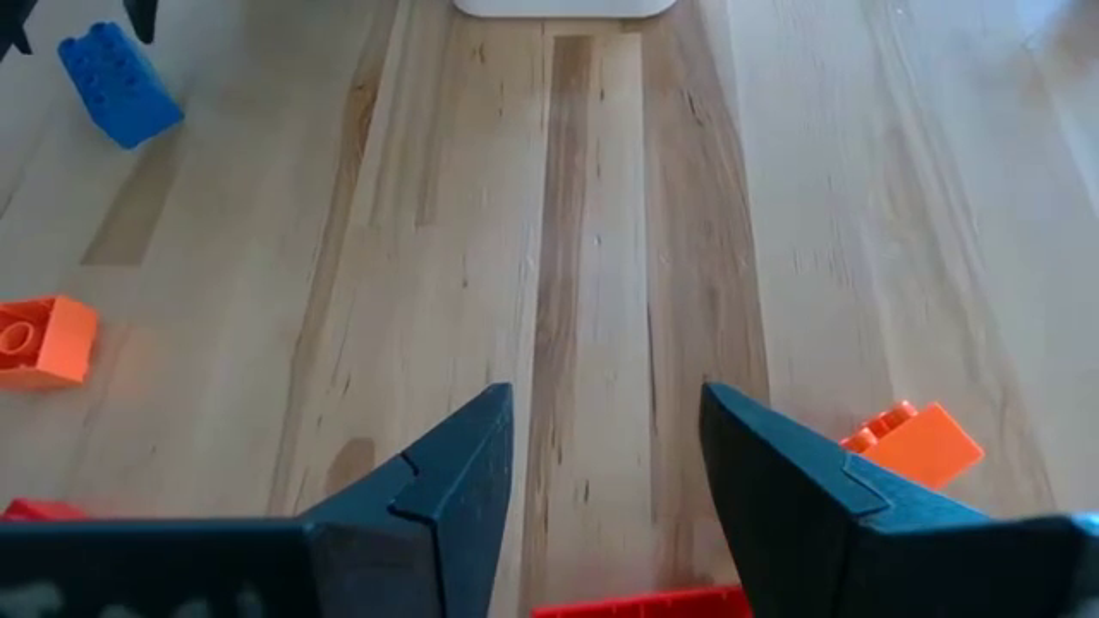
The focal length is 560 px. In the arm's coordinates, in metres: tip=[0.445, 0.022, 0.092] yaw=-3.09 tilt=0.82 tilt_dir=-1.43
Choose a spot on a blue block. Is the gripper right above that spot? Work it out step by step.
Blue block: at (131, 105)
Spot straight below the gripper: (615, 486)
Gap right in the picture ≈ -0.224 m
Gap up in the picture ≈ 0.176 m
Picture right, in the arm's axes = (cos(yaw), sin(yaw)) = (cos(-3.09), sin(-3.09)) = (-0.999, -0.052)
Picture up, in the arm's axes = (-sin(yaw), cos(yaw)) = (0.052, -0.999)
Move = gap right × picture right + gap up × picture up = -0.224 × (-0.999, -0.052) + 0.176 × (0.052, -0.999) = (0.233, -0.164) m
New position = tip + move = (0.445, 0.022) + (0.233, -0.164) = (0.678, -0.142) m
Length of the move = √(0.233² + (-0.164)²) = 0.285 m
Lined up (within 0.02 m)? 0.285 ≥ 0.02, so no
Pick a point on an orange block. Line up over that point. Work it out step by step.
Orange block: at (47, 325)
Spot straight below the gripper: (615, 486)
Gap right in the picture ≈ -0.224 m
Gap up in the picture ≈ 0.062 m
Picture right, in the arm's axes = (cos(yaw), sin(yaw)) = (cos(-3.09), sin(-3.09)) = (-0.999, -0.052)
Picture up, in the arm's axes = (-sin(yaw), cos(yaw)) = (0.052, -0.999)
Move = gap right × picture right + gap up × picture up = -0.224 × (-0.999, -0.052) + 0.062 × (0.052, -0.999) = (0.227, -0.050) m
New position = tip + move = (0.445, 0.022) + (0.227, -0.050) = (0.672, -0.028) m
Length of the move = √(0.227² + (-0.050)²) = 0.232 m
Lined up before the move (within 0.02 m)? 0.232 ≥ 0.02, so no
